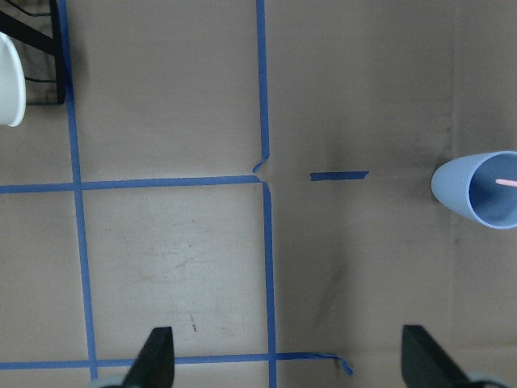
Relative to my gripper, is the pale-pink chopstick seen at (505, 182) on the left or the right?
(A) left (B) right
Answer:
B
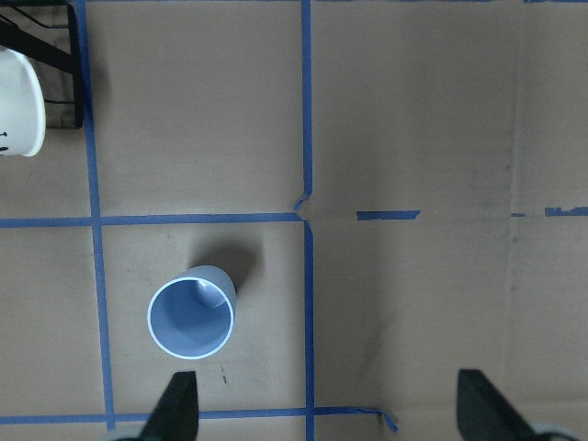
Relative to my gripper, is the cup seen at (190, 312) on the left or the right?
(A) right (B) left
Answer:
B
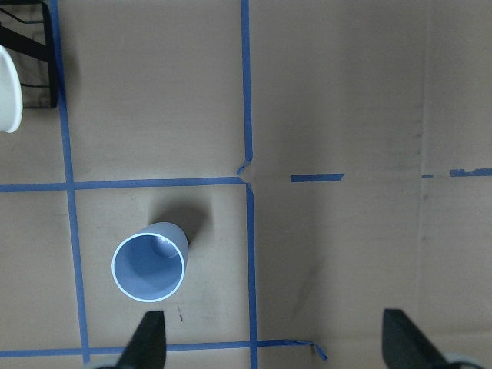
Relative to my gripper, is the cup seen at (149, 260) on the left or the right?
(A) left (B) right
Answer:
A
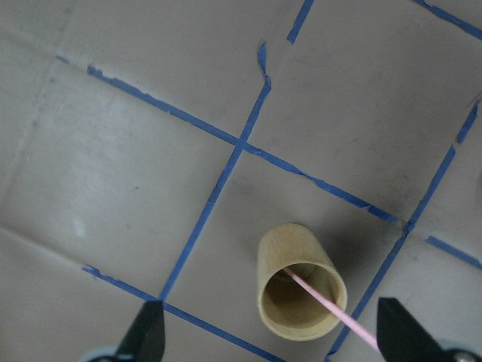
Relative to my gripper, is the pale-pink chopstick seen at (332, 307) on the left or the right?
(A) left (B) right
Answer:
B
